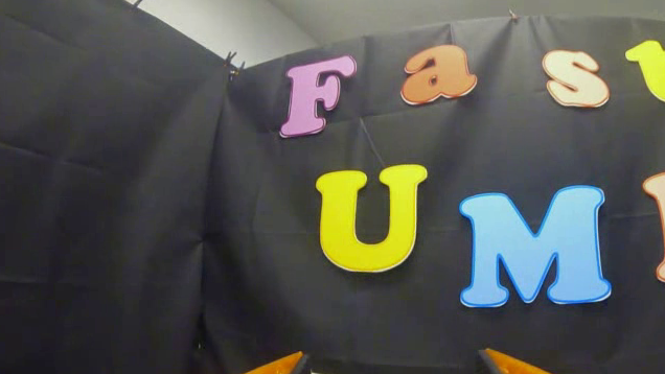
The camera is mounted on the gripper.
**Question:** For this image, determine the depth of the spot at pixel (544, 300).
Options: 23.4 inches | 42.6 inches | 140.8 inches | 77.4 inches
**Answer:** 23.4 inches

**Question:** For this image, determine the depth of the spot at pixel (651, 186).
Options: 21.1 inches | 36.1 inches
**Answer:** 21.1 inches

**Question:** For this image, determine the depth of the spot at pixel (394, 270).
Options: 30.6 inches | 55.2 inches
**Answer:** 30.6 inches

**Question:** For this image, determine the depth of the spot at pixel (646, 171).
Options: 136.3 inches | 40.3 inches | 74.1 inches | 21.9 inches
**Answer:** 21.9 inches

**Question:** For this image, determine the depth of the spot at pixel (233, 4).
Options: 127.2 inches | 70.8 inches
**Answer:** 70.8 inches

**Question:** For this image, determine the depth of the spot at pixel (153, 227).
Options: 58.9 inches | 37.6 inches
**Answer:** 37.6 inches

